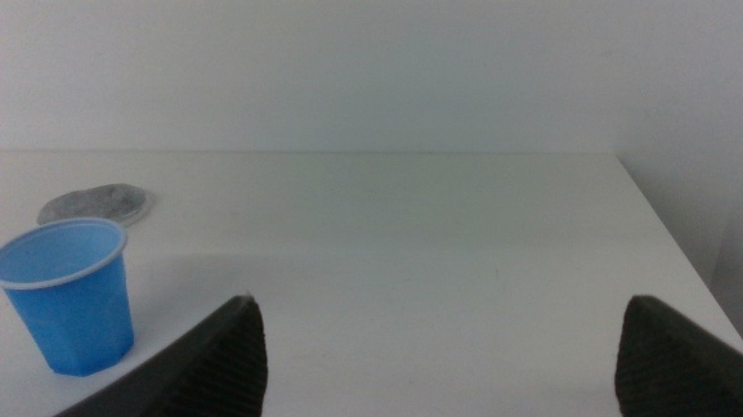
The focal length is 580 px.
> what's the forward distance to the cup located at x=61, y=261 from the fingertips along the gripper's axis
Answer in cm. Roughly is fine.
Estimated 22 cm.
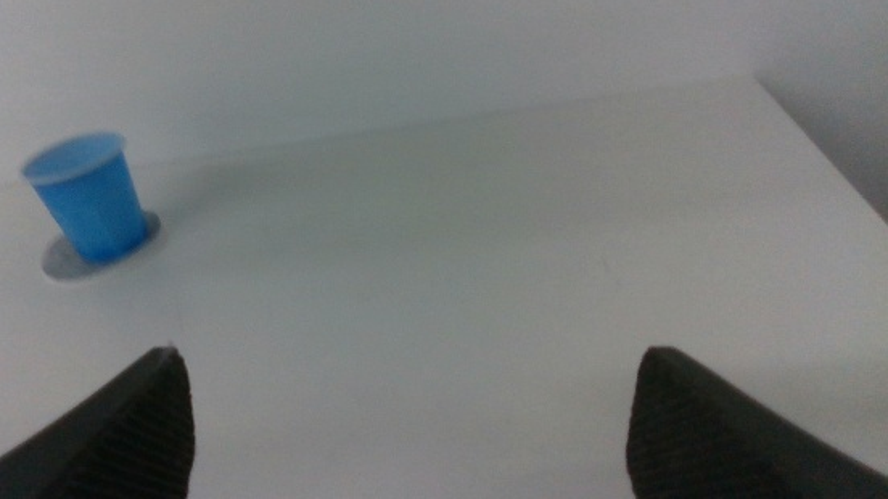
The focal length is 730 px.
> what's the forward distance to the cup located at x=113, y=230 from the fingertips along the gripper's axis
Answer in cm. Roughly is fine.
Estimated 39 cm.
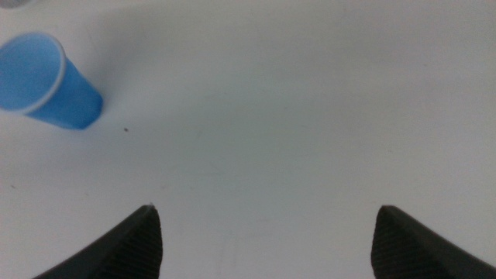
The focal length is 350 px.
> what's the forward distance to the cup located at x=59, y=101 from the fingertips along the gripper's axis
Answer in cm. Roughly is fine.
Estimated 18 cm.
